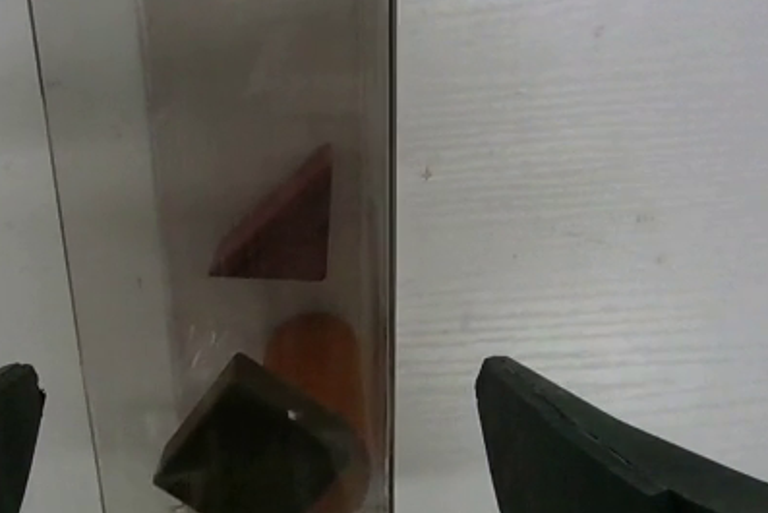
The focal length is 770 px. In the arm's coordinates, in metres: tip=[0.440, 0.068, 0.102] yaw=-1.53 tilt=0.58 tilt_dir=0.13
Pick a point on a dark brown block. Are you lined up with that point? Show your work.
Dark brown block: pixel (287, 223)
Spot straight below the gripper: (258, 374)
Error right in the image ≈ 0.002 m
Error up in the image ≈ 0.015 m
Image right, in the arm's axes = (cos(yaw), sin(yaw)) = (cos(-1.53), sin(-1.53)) = (0.041, -0.999)
Image up, in the arm's axes = (-sin(yaw), cos(yaw)) = (0.999, 0.041)
Move = error right × image right + error up × image up = 0.002 × (0.041, -0.999) + 0.015 × (0.999, 0.041) = (0.015, -0.001) m
Goal = tip + move = (0.440, 0.068) + (0.015, -0.001) = (0.455, 0.067) m
Distance to move = √(0.015² + (-0.001)²) = 0.015 m
Lined up (within 0.02 m)? 0.015 < 0.02, so yes
